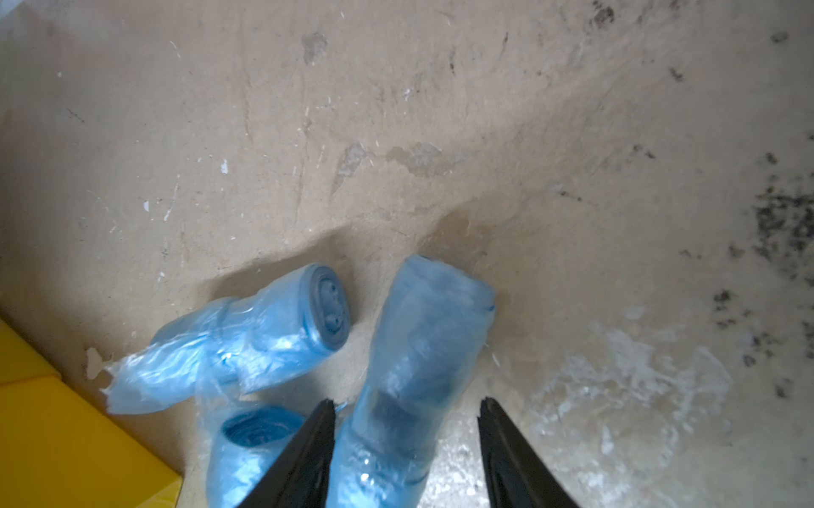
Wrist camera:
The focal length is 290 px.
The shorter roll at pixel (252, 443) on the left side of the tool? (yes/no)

yes

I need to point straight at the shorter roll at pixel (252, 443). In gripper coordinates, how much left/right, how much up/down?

left by 6.7 cm / down by 3.6 cm

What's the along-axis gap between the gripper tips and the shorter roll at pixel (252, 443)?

1.2 cm

